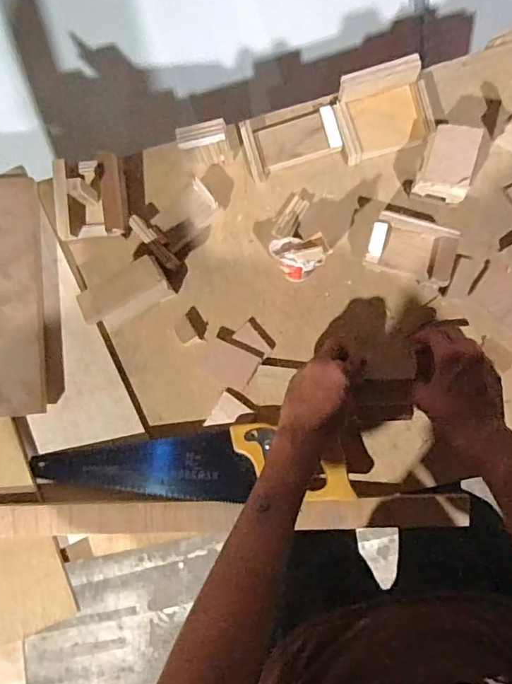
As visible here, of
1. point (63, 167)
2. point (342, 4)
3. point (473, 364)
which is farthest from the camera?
point (342, 4)

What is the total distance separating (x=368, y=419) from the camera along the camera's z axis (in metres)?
0.626

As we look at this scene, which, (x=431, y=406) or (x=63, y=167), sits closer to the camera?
(x=431, y=406)

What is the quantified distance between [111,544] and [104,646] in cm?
102.5

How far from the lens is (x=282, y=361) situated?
2.057 ft

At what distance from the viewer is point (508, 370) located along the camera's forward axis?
1.974 ft

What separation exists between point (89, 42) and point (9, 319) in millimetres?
705

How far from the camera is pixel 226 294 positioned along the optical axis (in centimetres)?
64.4

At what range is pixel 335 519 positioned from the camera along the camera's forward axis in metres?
0.581

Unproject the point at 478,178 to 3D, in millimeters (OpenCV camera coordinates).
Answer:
(282, -206, 617)

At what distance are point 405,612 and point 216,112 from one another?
1082 mm

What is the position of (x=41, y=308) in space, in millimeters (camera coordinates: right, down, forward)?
(-285, -45, 637)

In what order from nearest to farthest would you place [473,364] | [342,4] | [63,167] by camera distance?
[473,364]
[63,167]
[342,4]

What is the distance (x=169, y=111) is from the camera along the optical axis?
114.0cm

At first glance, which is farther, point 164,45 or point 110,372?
point 164,45

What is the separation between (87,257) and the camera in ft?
2.206

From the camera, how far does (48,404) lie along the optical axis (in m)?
0.625

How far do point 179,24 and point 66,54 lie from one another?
0.799 feet

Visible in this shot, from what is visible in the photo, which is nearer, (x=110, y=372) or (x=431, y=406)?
(x=431, y=406)

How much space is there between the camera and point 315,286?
25.04 inches

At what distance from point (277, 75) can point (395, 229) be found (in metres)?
0.715

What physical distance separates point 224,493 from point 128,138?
3.015 ft

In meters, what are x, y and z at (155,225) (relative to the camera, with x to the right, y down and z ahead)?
(-0.133, -0.154, 0.638)
